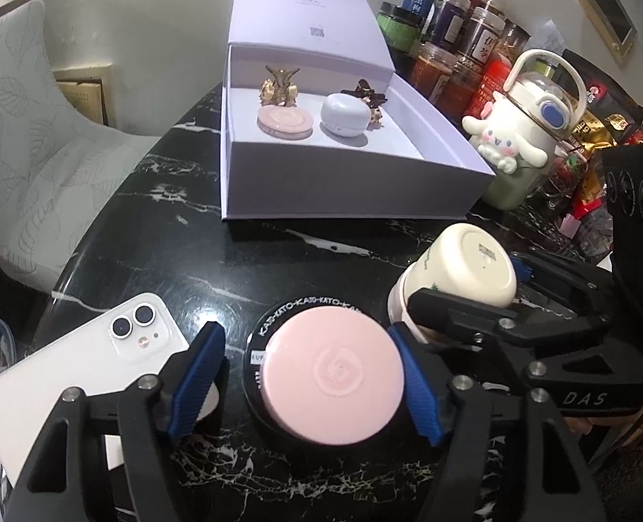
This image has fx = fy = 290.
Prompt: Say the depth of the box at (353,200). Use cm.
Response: 19.5

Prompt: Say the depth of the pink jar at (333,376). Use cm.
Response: 8.8

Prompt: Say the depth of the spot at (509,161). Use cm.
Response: 22.2

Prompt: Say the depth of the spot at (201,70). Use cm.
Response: 51.5

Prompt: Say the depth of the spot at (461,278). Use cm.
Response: 11.7

